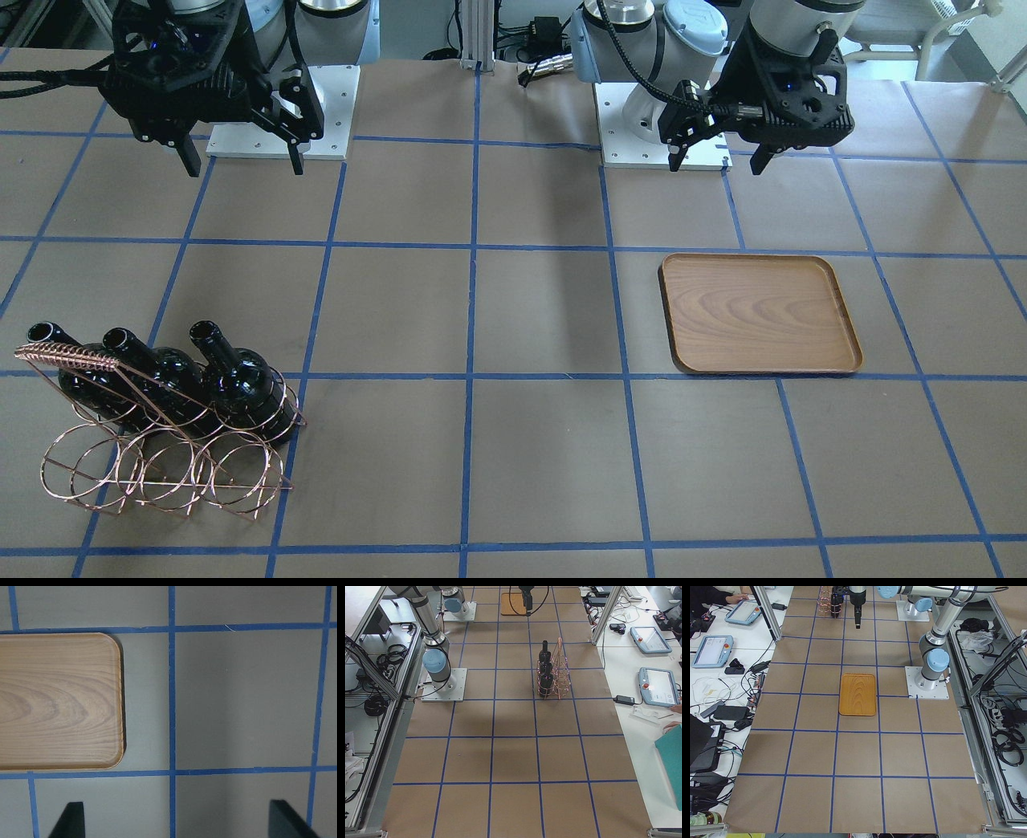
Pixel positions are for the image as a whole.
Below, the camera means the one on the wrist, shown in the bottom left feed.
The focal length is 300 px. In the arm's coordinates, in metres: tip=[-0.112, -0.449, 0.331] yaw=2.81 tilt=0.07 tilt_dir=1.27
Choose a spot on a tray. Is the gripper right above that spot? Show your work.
Tray: pixel (32, 702)
Spot straight below the gripper: (158, 698)
Offset right in the picture ≈ -0.204 m
Offset up in the picture ≈ -0.004 m
Picture right, in the arm's axes = (cos(yaw), sin(yaw)) = (cos(2.81), sin(2.81)) = (-0.946, 0.326)
Picture up, in the arm's axes = (-sin(yaw), cos(yaw)) = (-0.326, -0.946)
Move = offset right * picture right + offset up * picture up = -0.204 * (-0.946, 0.326) + (-0.004) * (-0.326, -0.946) = (0.194, -0.063) m
Goal = tip + move = (-0.112, -0.449) + (0.194, -0.063) = (0.082, -0.512) m
Distance to move = sqrt(0.194^2 + (-0.063)^2) = 0.204 m
Lined up (within 0.02 m)? 0.204 >= 0.02, so no
